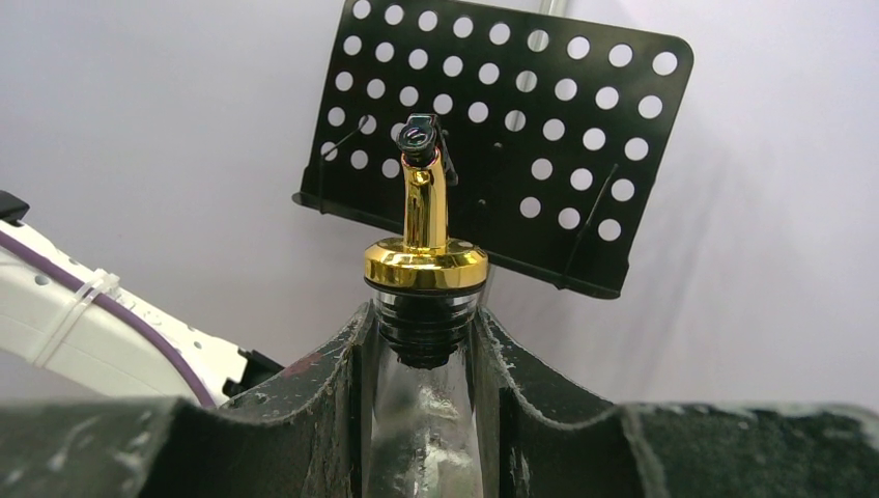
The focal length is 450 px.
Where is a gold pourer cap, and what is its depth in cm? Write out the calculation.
Position in the image: (425, 261)
Edge pixels: (426, 115), (426, 291)
Size in the image = 291 − 115 = 176 px
True size ≈ 4.5 cm
Depth = focal length × true size / size in the image = 450 × 4.5 / 176 = 11.5 cm
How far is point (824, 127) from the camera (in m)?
0.44
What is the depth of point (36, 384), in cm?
60.4
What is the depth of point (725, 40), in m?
0.53
